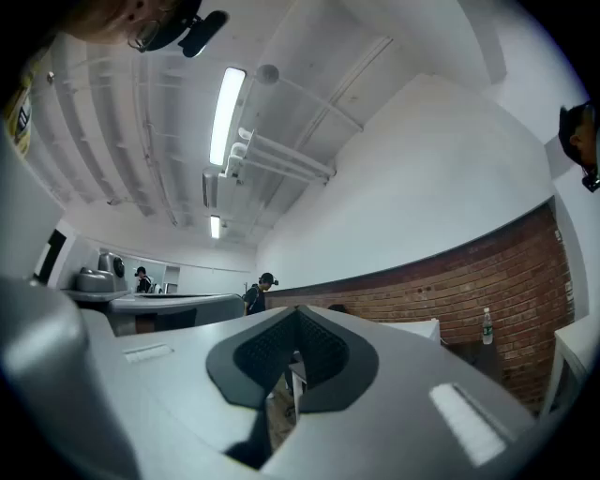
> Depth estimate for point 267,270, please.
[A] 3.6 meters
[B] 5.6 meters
A
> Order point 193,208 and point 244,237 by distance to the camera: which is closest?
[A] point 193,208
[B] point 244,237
A
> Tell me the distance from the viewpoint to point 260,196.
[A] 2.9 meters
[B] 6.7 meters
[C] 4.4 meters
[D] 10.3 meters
A
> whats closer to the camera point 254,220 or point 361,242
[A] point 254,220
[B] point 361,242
B
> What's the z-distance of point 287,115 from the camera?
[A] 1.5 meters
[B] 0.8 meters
A
